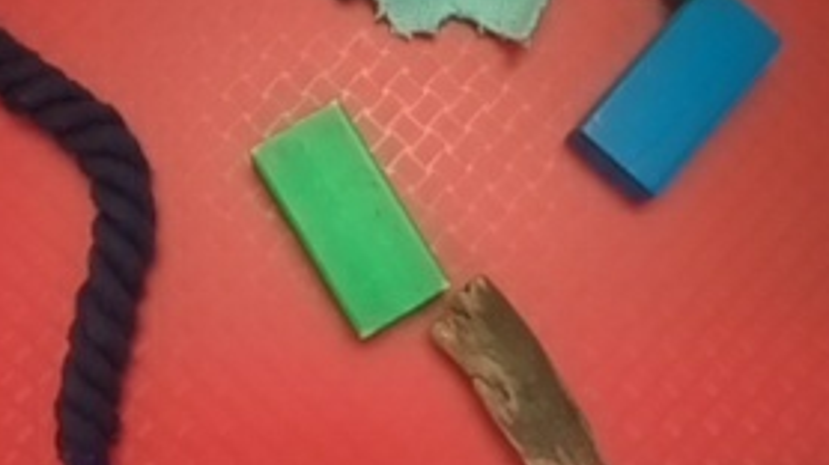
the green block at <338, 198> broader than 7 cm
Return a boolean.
False

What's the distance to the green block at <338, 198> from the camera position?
That's 28.7 cm.

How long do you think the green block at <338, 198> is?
close to 6.4 cm

